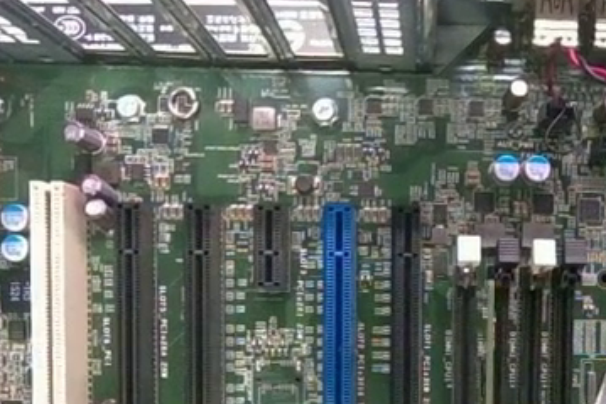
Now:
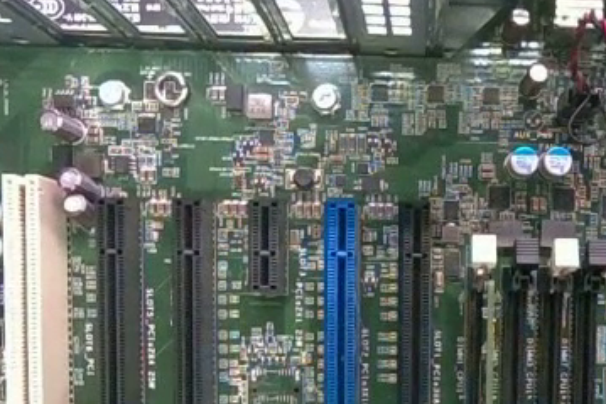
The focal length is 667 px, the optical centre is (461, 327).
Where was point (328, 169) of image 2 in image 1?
[326, 176]
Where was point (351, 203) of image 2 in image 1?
[348, 207]
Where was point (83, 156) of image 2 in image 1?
[102, 164]
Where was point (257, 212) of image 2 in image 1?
[261, 215]
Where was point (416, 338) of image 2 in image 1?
[407, 332]
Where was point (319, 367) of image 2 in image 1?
[319, 358]
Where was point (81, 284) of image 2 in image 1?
[100, 282]
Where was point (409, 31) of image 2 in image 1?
[400, 50]
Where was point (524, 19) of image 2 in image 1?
[505, 39]
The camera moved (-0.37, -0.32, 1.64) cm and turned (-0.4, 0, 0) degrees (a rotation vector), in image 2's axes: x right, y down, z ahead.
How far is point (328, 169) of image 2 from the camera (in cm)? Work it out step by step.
Same point in image 1: (326, 176)
Lens distortion: small
With the camera's turn undone = (326, 176) rotated by (0.4, 0, 0) degrees = (326, 171)
Shift in x = 326 - 328 = -2 px, too small to triangulate
Estimated depth ~ 18.8 cm
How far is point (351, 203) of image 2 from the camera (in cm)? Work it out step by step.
Same point in image 1: (348, 207)
Lens distortion: small
With the camera's turn undone = (348, 207) rotated by (0.4, 0, 0) degrees = (348, 202)
Shift in x = 348 - 351 = -3 px, too small to triangulate
Estimated depth ~ 18.2 cm
